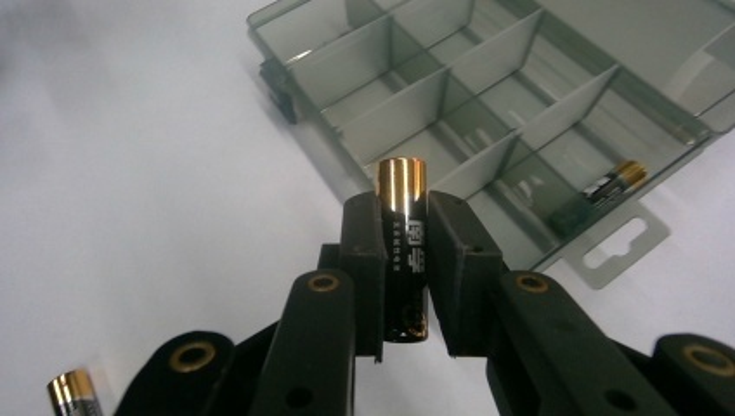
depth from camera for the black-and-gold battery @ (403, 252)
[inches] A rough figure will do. 4 inches
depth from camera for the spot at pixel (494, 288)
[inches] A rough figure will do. 3 inches
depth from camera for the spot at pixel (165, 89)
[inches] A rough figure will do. 10 inches
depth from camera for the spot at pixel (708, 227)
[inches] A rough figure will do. 7 inches
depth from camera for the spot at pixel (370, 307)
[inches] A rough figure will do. 3 inches
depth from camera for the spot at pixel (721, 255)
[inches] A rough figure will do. 7 inches
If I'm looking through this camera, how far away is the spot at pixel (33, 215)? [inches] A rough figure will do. 9 inches
